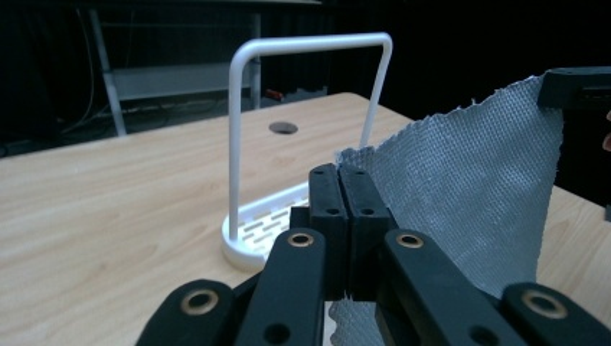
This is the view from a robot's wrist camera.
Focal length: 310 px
**Who's closer to the camera, the spot at x=388, y=323 or the spot at x=152, y=77?**
The spot at x=388, y=323.

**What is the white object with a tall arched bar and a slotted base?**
It looks like a small white rack or stand.

**Is the tall arched handle at x=310, y=43 less than 40cm out from the lens? (yes/no)**
Yes.

**Taking depth into account, what's the distance between the tall arched handle at x=310, y=43 and the spot at x=152, y=77 in cm?**
155.2cm.

**Work out how far the spot at x=493, y=169 is from the camera's viewpoint. I need it in cm.**
19.5cm.

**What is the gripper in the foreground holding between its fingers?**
It is holding the edge of a piece of grey cloth.

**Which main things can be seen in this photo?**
Black gripper fingers, grey cloth, white rack, wooden table

